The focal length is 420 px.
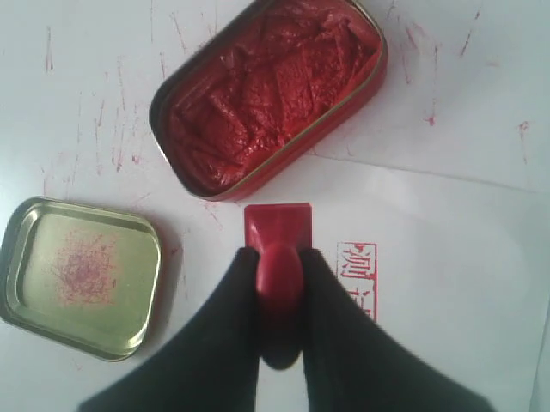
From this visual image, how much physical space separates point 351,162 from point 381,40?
60 millimetres

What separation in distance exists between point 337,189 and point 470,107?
2.88 inches

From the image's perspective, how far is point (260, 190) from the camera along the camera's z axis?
0.234 m

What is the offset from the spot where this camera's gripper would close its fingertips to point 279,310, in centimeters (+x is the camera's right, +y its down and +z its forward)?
(0.0, -0.6, -2.3)

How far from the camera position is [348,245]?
210 mm

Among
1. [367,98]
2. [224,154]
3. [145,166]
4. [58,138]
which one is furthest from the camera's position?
[58,138]

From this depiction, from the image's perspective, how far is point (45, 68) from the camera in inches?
12.45

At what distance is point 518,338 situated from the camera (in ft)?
0.582

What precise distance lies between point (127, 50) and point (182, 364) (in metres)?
0.266

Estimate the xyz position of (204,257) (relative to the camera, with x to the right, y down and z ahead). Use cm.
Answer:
(-3.9, 3.9, 24.0)

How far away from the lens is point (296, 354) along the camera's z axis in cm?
10.2

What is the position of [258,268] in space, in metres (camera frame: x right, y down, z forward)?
(-0.004, 0.020, 0.105)

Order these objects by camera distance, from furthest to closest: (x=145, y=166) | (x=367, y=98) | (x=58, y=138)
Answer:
1. (x=58, y=138)
2. (x=145, y=166)
3. (x=367, y=98)

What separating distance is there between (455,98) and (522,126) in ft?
0.104

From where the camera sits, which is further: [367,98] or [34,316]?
[34,316]

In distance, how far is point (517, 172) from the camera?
0.189 meters

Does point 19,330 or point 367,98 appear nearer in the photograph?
point 367,98

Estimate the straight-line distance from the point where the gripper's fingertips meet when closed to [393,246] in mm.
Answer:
99

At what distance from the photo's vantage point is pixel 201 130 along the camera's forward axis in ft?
0.811

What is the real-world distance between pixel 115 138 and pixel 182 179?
0.082 m

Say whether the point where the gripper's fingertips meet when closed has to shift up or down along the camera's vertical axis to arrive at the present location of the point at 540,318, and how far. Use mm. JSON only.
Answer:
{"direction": "down", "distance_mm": 19}

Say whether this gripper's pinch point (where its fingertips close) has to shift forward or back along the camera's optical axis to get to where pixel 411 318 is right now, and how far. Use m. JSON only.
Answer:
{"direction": "forward", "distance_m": 0.074}

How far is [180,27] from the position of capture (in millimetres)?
276

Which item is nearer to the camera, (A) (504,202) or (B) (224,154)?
(A) (504,202)

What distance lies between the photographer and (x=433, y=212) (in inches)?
7.82

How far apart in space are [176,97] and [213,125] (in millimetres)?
27

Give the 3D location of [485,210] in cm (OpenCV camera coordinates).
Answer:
(9.4, 1.0, 19.1)
